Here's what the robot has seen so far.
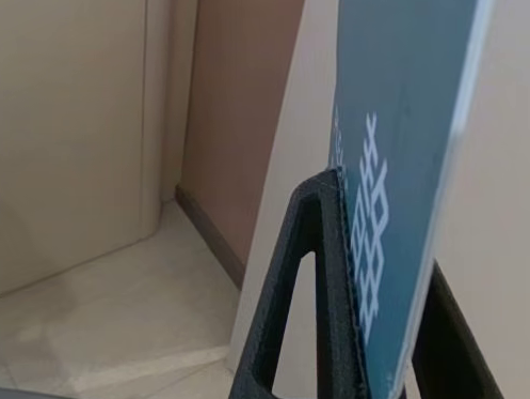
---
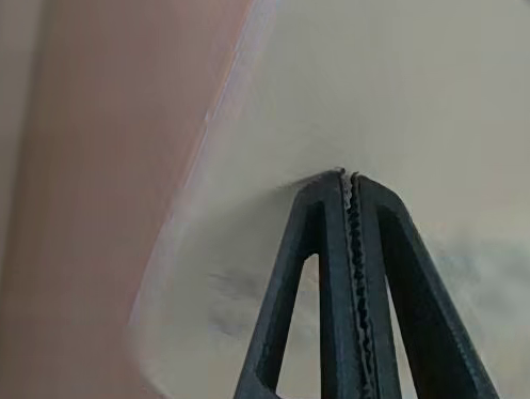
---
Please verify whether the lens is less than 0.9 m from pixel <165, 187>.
Yes
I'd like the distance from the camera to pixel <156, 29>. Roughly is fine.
0.41 m
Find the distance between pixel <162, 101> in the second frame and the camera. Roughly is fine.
0.42 m
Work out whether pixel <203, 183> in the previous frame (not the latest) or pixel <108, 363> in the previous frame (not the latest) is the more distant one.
Pixel <203, 183> in the previous frame (not the latest)
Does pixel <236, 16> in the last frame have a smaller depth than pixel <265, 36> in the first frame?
Yes
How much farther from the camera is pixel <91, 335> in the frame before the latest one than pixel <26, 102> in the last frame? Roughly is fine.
0.46 m
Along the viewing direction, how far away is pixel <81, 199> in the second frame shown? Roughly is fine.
0.51 m
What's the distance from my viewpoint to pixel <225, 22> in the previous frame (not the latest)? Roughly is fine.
0.89 m
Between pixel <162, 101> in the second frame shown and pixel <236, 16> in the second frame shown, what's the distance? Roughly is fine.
0.08 m
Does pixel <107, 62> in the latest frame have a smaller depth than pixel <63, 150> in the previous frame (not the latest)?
Yes
